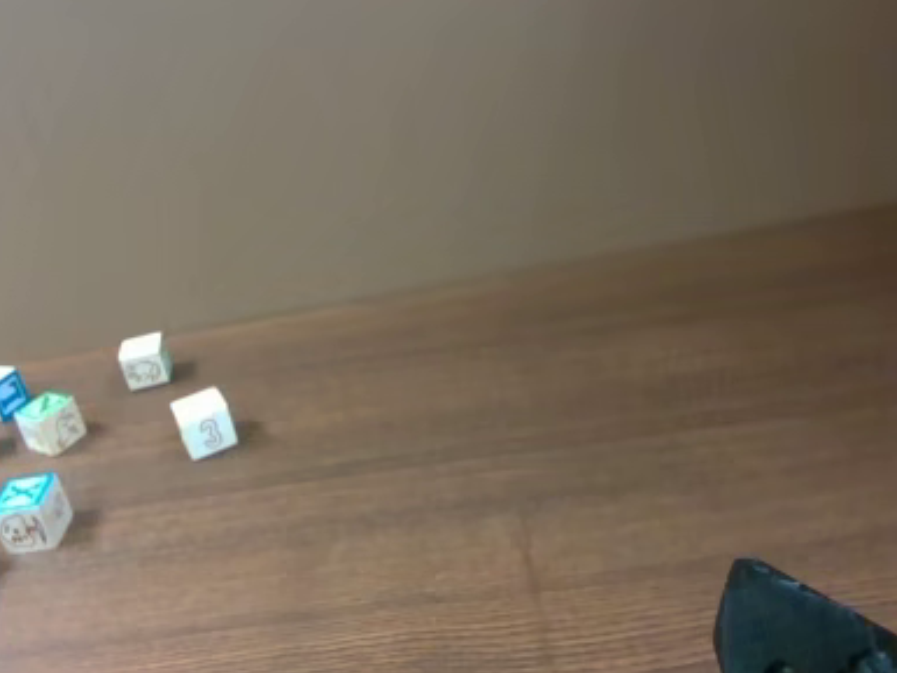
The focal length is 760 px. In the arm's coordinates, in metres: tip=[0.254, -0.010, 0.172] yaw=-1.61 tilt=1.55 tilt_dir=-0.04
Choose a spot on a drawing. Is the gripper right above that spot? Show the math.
Drawing: at (22, 527)
Going straight down, the gripper lands: below the image
Offset right in the image: about -0.212 m
Offset up in the image: about 0.245 m
Image right, in the arm's axes = (cos(yaw), sin(yaw)) = (cos(-1.61), sin(-1.61)) = (-0.039, -0.999)
Image up, in the arm's axes = (-sin(yaw), cos(yaw)) = (0.999, -0.039)
Move = offset right * image right + offset up * image up = -0.212 * (-0.039, -0.999) + 0.245 * (0.999, -0.039) = (0.253, 0.202) m
Goal = tip + move = (0.254, -0.010) + (0.253, 0.202) = (0.507, 0.192) m
Length of the move = sqrt(0.253^2 + 0.202^2) = 0.324 m
Lined up (within 0.02 m)? 0.324 >= 0.02, so no
